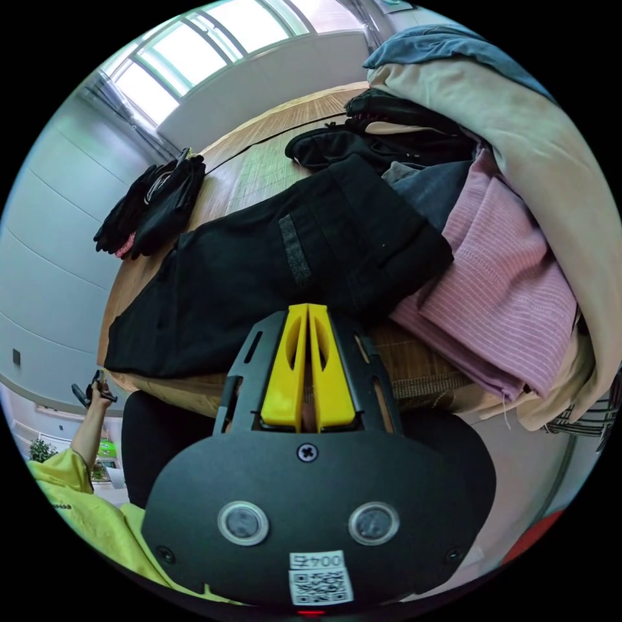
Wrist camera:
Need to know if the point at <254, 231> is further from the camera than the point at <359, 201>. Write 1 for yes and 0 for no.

1

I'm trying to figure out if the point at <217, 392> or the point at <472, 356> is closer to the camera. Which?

Going with the point at <472, 356>.

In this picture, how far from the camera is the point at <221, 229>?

It's 27.5 centimeters away.

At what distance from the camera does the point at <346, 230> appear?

Estimated at 17.5 centimeters.

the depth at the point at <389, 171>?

Its depth is about 17.8 centimeters.

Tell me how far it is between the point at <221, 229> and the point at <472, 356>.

My estimate is 38.2 centimeters.

